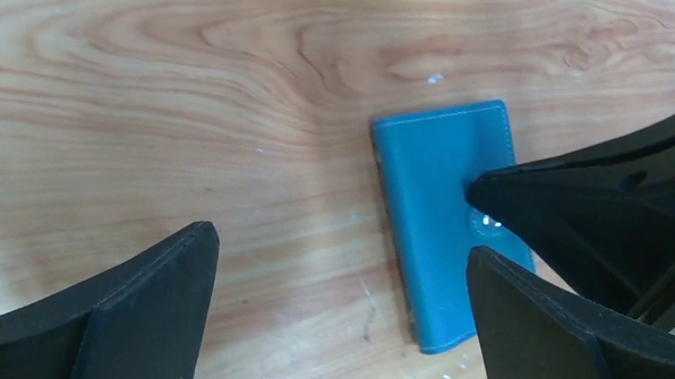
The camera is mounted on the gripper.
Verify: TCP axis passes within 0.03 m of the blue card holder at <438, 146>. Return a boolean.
False
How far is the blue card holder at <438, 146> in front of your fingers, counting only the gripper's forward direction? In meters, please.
0.076 m
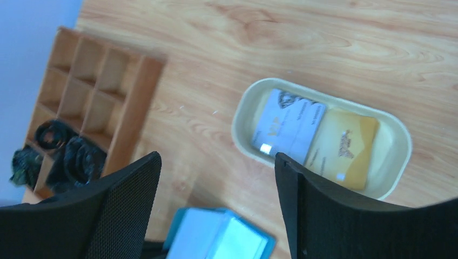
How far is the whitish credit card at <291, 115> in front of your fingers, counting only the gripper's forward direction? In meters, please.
0.128 m
